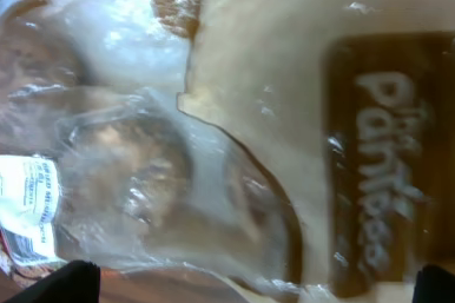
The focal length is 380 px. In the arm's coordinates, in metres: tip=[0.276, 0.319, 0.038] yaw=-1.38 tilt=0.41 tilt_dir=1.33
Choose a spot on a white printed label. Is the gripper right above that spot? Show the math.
White printed label: at (17, 184)
Where the gripper would land: (298, 220)
Error right in the image: about -0.104 m
Error up in the image: about 0.005 m
Image right, in the arm's axes = (cos(yaw), sin(yaw)) = (cos(-1.38), sin(-1.38)) = (0.190, -0.982)
Image up, in the arm's axes = (-sin(yaw), cos(yaw)) = (0.982, 0.190)
Move = error right * image right + error up * image up = -0.104 * (0.190, -0.982) + 0.005 * (0.982, 0.190) = (-0.015, 0.103) m
Target = tip + move = (0.276, 0.319) + (-0.015, 0.103) = (0.261, 0.422) m
Distance to move = sqrt((-0.015)^2 + 0.103^2) = 0.104 m
Lined up (within 0.02 m)? 0.104 >= 0.02, so no
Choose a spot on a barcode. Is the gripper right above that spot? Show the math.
Barcode: at (27, 257)
Where the gripper would land: (298, 220)
Error right in the image: about -0.105 m
Error up in the image: about -0.027 m
Image right, in the arm's axes = (cos(yaw), sin(yaw)) = (cos(-1.38), sin(-1.38)) = (0.190, -0.982)
Image up, in the arm's axes = (-sin(yaw), cos(yaw)) = (0.982, 0.190)
Move = error right * image right + error up * image up = -0.105 * (0.190, -0.982) + (-0.027) * (0.982, 0.190) = (-0.046, 0.098) m
Target = tip + move = (0.276, 0.319) + (-0.046, 0.098) = (0.230, 0.417) m
Distance to move = sqrt((-0.046)^2 + 0.098^2) = 0.108 m
Lined up (within 0.02 m)? 0.108 >= 0.02, so no
